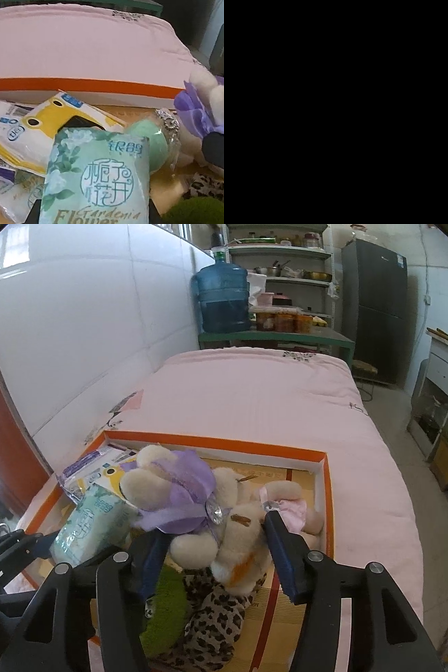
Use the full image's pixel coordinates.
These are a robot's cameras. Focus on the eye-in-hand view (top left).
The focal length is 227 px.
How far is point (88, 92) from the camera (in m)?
0.233
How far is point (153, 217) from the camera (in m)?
0.097
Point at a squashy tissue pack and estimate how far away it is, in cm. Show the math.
Location: (97, 202)
Opposite edges: (41, 205), (148, 205)
Apparent size = 148 - 41 = 107 px
Physical size ~ 4.8 cm
Distance = focal length * physical size / apparent size = 227 * 4.8 / 107 = 10.2 cm
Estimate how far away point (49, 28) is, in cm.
42.5
